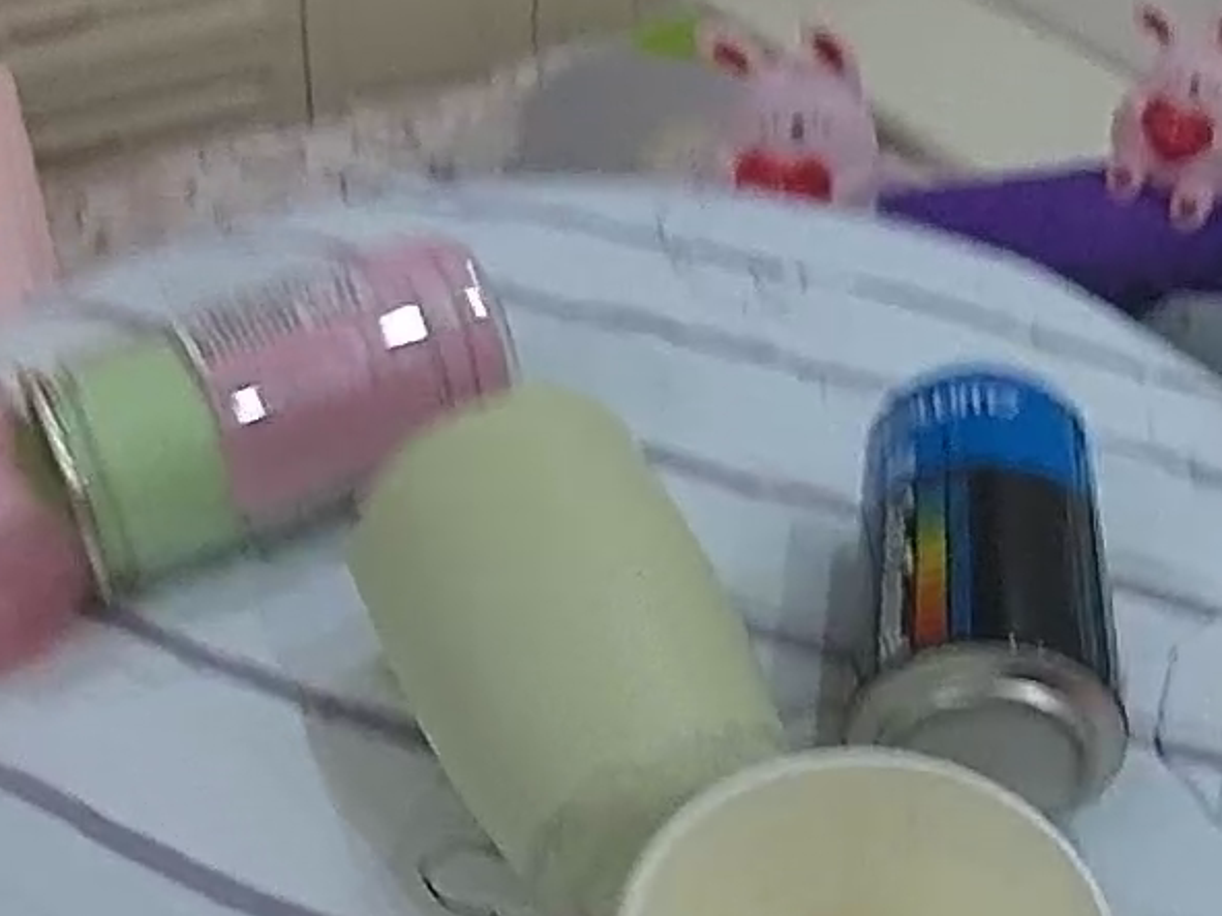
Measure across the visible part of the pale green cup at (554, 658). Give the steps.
True size ~ 7.2 cm
Edges: (423, 734), (715, 566)
Size in the image = sqrt((715 - 423)**2 + (734 - 566)**2) = 337 px
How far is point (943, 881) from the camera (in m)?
0.208
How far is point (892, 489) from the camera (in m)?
0.312
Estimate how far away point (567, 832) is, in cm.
23.8
